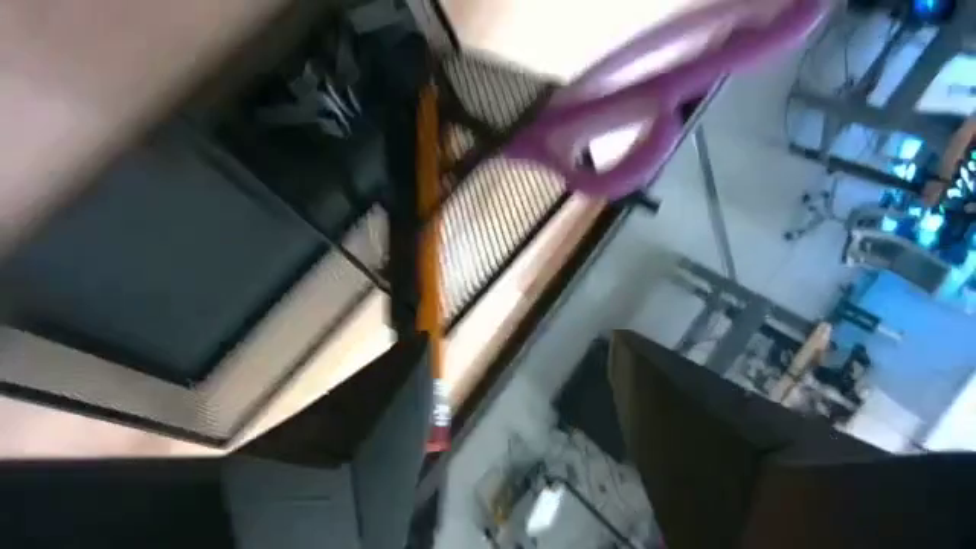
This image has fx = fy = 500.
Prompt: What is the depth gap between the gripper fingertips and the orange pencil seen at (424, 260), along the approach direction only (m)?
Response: ~0.084 m.

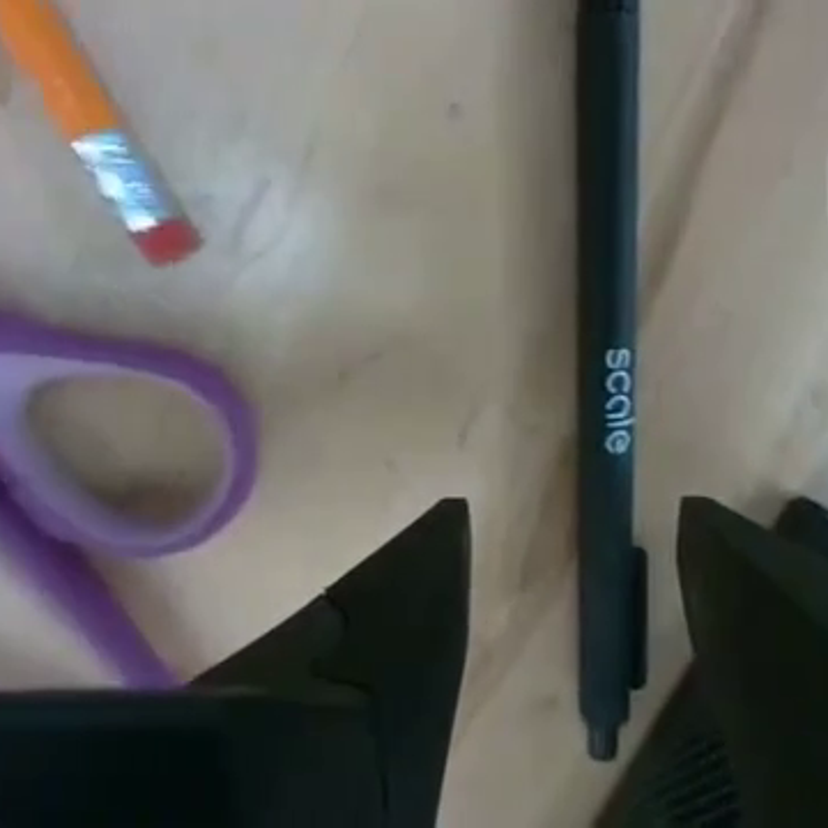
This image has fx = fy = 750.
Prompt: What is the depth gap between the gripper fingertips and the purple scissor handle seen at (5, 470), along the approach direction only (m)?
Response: ~0.010 m.

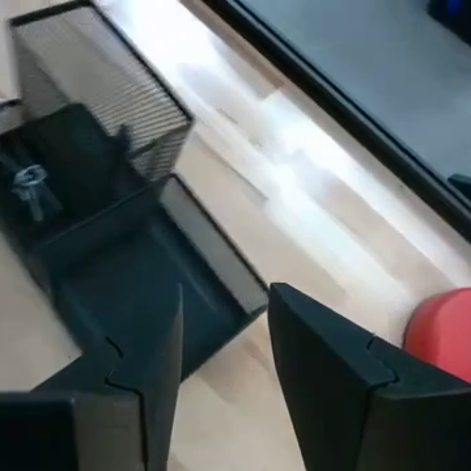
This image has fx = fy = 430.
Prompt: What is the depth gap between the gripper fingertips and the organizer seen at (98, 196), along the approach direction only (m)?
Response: ~0.192 m.

